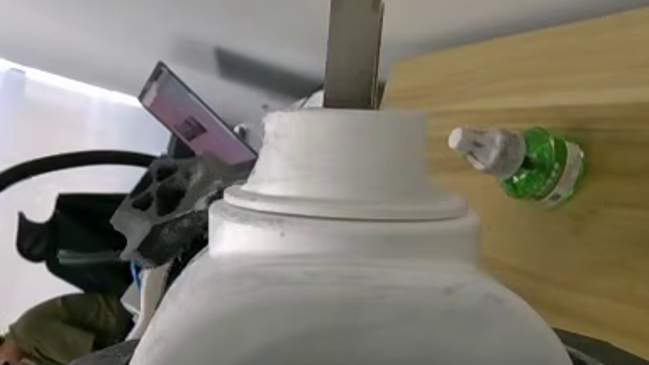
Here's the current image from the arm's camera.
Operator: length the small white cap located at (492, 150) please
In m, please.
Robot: Around 0.037 m.
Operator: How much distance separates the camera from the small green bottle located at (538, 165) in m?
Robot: Around 0.392 m.
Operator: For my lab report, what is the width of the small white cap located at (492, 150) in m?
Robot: Around 0.024 m.
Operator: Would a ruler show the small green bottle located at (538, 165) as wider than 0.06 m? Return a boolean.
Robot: False
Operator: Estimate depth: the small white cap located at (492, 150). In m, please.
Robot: Around 0.379 m.
